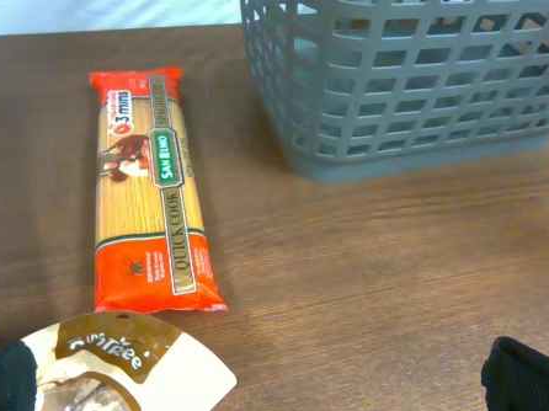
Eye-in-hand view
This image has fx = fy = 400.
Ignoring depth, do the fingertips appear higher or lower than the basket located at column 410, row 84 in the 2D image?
The fingertips are lower in the 2D image.
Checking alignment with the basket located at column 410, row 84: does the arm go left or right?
Easy: right.
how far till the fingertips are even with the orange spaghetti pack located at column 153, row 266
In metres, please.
Something like 0.175 metres.
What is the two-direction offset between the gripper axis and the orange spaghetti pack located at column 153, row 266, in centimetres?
Move the gripper 9.4 centimetres left and 8.4 centimetres down.
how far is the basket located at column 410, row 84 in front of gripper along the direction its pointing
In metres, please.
Roughly 0.262 metres ahead of the tips.
